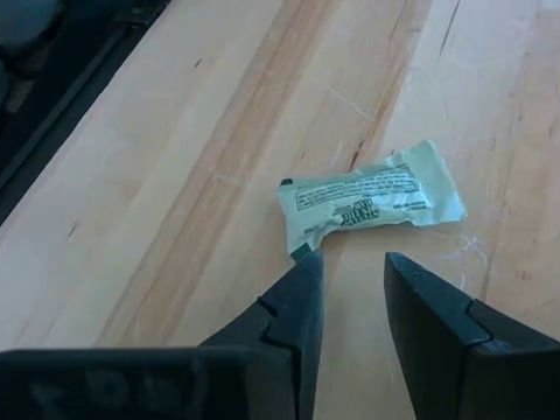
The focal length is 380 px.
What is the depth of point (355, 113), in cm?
15.1
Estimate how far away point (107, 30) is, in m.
0.205
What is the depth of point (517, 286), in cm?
11.1
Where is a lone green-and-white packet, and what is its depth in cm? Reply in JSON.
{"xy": [370, 201], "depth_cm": 12.1}
